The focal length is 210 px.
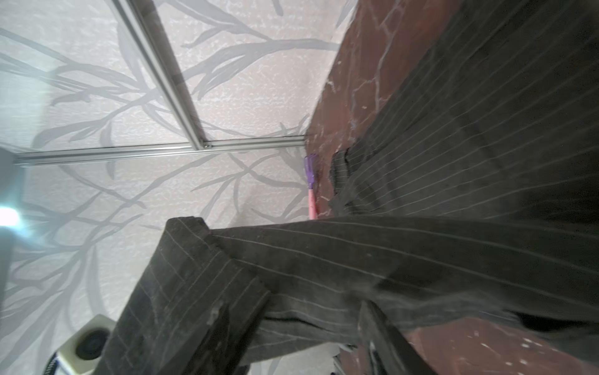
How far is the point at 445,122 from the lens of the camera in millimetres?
215

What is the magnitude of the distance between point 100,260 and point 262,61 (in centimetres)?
74.5

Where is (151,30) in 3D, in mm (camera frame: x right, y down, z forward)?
(-264, -280, 396)

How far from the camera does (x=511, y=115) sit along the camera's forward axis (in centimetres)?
15.8

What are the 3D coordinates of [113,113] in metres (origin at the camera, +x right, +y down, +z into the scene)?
(-0.491, -0.195, 0.579)

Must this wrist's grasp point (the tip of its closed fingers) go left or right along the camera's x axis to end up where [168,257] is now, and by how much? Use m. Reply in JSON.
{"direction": "left", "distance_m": 0.082}

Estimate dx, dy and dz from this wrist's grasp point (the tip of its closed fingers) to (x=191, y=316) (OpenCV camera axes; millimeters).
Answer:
(-54, 15, 21)

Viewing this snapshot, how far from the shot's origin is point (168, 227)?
158mm

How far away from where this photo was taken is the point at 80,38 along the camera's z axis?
392 millimetres

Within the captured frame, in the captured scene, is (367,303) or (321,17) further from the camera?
(321,17)

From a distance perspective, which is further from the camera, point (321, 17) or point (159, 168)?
point (159, 168)

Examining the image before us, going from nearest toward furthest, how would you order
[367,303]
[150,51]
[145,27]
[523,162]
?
[367,303] < [523,162] < [145,27] < [150,51]

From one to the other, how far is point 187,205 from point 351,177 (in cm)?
60.3

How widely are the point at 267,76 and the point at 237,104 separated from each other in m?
0.132

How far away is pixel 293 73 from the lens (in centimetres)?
54.7

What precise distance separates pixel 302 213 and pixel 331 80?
44.8 cm

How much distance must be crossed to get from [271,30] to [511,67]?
0.409 m

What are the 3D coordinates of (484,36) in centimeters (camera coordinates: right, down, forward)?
(16.1, -11.9, 17.5)

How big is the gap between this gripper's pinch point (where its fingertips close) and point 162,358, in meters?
0.077

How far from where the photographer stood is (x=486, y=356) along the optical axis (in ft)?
0.679

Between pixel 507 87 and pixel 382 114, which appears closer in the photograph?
pixel 507 87

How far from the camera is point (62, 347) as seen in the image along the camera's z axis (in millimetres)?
159

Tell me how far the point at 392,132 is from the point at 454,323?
0.231 m

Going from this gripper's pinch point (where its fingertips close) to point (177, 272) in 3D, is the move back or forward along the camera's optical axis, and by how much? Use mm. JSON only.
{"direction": "forward", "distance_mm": 38}

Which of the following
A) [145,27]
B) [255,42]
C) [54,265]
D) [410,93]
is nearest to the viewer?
[410,93]

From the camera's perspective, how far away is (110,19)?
37.1cm

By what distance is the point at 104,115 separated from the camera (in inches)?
22.86
